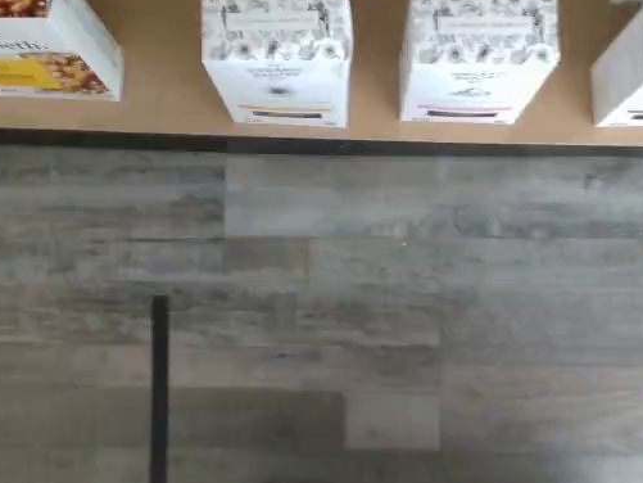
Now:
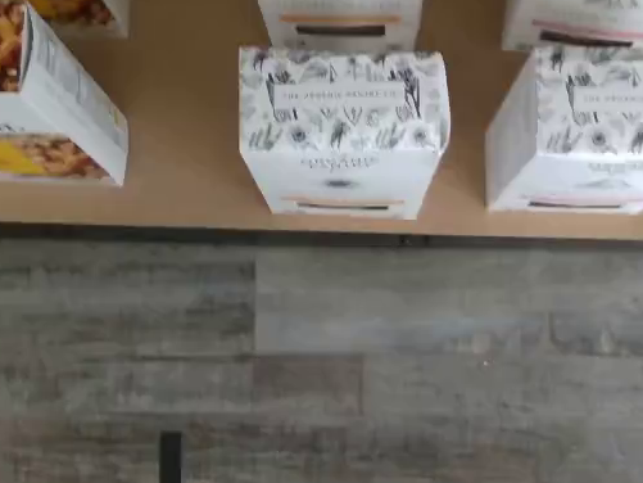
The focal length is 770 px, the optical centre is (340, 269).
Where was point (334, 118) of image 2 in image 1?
[268, 38]
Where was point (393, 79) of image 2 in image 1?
[310, 9]
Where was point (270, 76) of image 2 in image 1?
[223, 7]
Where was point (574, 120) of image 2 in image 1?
[438, 40]
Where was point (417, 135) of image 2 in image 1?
[328, 50]
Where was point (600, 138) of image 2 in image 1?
[455, 52]
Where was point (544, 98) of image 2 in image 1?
[417, 25]
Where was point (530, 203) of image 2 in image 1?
[428, 113]
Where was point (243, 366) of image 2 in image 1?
[215, 246]
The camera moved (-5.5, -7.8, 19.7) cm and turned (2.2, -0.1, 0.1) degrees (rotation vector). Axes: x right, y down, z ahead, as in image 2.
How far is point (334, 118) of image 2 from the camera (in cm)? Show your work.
Same point in image 1: (268, 38)
Lens distortion: small
Without the rotation = (268, 38) rotated by (-2.2, 0.1, -0.1) degrees = (270, 70)
Parallax in x = 270 - 334 = -64 px
Pixels from centre = 270 - 340 = -70 px
Depth = (focal length * move right - pixels from centre * move ahead) / parallax = (770 * (-5.5) - (-70) * 19.7) / (-64) = (-4235 - (-1379)) / (-64) = -2856 / (-64) = 44.6 cm
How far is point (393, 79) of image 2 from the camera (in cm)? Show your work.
Same point in image 1: (310, 9)
Lens distortion: small
Without the rotation = (310, 9) rotated by (-2.2, 0.1, -0.1) degrees = (311, 42)
Parallax in x = 311 - 393 = -82 px
Pixels from centre = 311 - 340 = -29 px
Depth = (focal length * move right - pixels from centre * move ahead) / parallax = (770 * (-5.5) - (-29) * 19.7) / (-82) = (-4235 - (-571.3)) / (-82) = -3663.7 / (-82) = 44.7 cm
